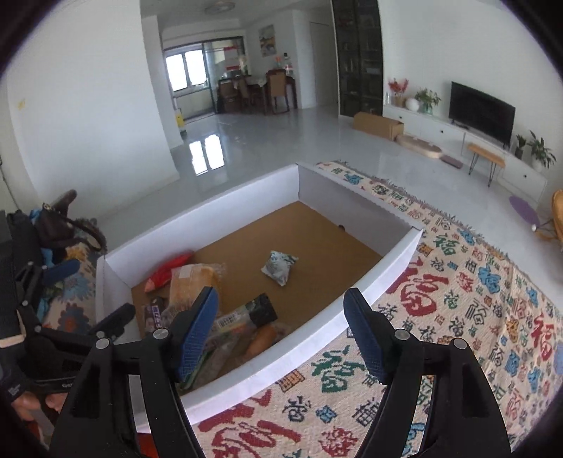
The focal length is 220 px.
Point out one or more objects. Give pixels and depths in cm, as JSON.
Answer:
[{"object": "pouch", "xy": [280, 266], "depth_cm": 34.3}]

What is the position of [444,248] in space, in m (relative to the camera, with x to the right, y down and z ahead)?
(0.360, 0.033, 0.370)

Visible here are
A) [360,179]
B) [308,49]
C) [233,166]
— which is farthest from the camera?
[308,49]

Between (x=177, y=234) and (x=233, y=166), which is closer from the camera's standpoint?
(x=177, y=234)

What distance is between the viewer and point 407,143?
6.722 ft

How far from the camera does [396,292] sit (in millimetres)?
319

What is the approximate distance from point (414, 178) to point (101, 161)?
8.913 feet

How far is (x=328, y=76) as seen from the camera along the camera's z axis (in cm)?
329.9

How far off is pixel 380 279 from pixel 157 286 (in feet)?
1.22

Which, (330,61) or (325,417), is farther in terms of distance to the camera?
(330,61)

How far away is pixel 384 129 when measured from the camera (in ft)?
7.27

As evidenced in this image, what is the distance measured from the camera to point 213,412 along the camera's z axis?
0.19m

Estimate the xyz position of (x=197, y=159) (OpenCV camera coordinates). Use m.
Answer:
(-0.938, -0.848, 2.284)

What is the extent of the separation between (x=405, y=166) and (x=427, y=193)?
0.47m

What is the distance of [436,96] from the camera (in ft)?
5.63

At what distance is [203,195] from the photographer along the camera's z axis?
166.8cm

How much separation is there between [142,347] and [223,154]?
8.072 feet

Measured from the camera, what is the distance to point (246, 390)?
0.20 m
